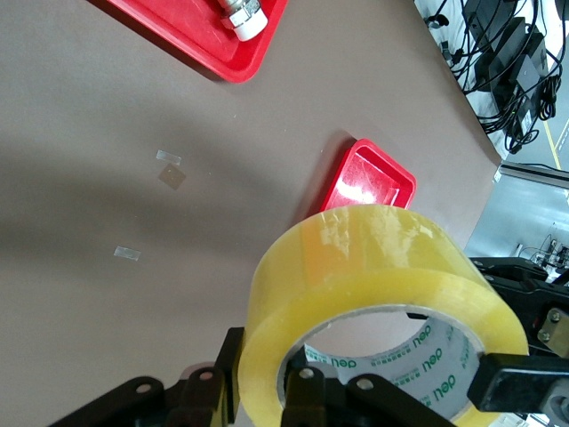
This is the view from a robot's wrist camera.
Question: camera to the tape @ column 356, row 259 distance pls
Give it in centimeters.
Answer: roughly 11.5 cm

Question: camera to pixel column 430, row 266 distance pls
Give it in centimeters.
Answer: roughly 11.2 cm

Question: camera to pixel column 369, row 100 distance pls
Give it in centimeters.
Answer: roughly 64.5 cm

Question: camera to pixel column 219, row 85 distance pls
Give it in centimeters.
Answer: roughly 44.7 cm

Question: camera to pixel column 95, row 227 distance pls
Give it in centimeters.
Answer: roughly 40.7 cm

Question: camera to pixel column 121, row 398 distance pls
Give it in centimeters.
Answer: roughly 10.4 cm

